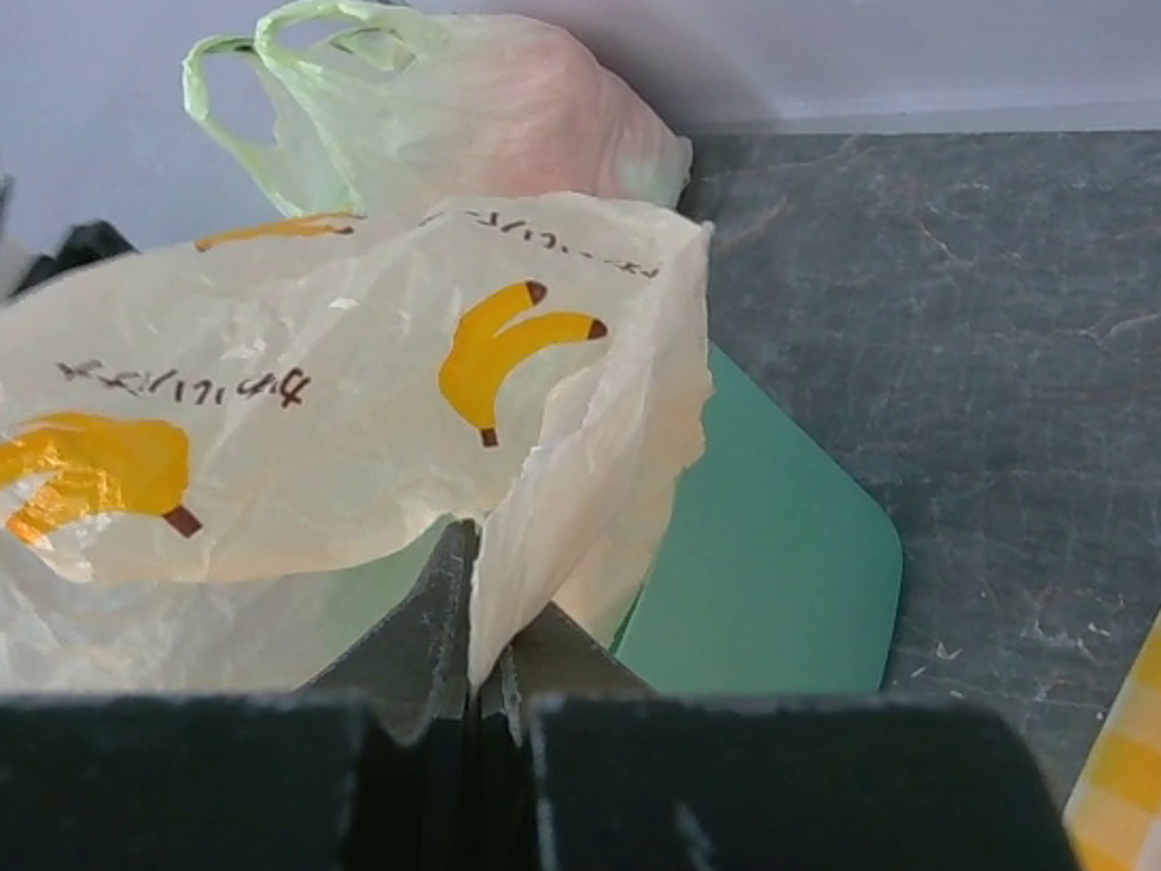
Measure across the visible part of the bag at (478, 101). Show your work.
Actual size ≈ 36.7 cm
Edges: (187, 110), (638, 97)
Size in the image = √((638 - 187)² + (110 - 97)²) = 451 px
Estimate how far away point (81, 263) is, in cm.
35.8
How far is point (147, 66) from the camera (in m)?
0.743
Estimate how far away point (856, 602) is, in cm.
43.8
